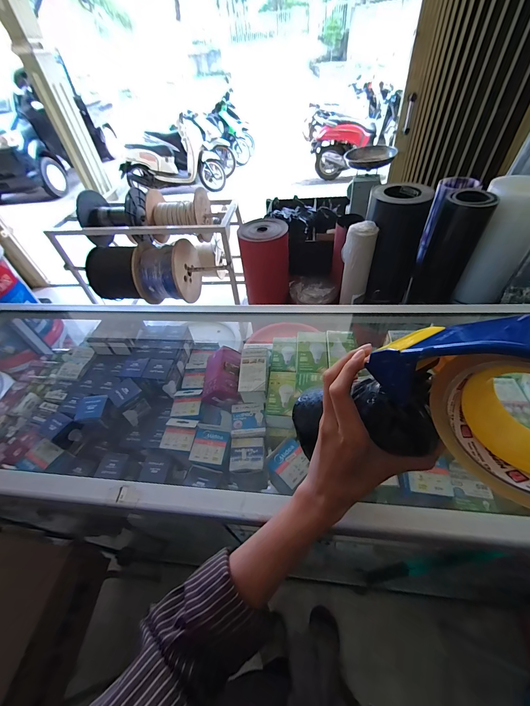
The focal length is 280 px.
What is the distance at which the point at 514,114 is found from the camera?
5.789ft

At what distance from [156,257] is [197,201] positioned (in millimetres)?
374

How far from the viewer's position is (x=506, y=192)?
114.0 cm

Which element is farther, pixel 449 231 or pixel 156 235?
pixel 156 235

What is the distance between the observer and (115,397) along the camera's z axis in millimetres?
530

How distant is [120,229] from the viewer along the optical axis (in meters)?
1.582

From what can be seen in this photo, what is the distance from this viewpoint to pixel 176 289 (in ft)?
4.922

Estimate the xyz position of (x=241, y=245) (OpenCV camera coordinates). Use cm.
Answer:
(-11.7, -52.9, 136.3)

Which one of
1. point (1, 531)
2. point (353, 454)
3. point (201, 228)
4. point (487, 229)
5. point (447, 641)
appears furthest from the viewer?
point (201, 228)

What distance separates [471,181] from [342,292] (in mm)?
689

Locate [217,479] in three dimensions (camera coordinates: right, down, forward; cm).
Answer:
(-8.3, 22.2, 48.5)

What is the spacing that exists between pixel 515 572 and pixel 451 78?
8.020ft

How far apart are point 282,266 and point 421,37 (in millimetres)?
1458

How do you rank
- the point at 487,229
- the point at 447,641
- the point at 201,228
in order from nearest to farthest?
1. the point at 447,641
2. the point at 487,229
3. the point at 201,228

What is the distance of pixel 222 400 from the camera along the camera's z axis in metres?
0.570

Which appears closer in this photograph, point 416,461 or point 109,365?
point 416,461

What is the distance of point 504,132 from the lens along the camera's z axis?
183.2cm

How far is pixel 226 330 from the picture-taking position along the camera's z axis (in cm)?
110.2

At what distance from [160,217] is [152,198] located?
13.4 centimetres

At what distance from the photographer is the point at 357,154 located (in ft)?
5.145

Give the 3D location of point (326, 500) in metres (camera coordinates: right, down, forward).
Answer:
(0.054, 0.129, 0.242)

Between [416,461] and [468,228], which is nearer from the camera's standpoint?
[416,461]

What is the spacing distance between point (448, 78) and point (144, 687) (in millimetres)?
2654
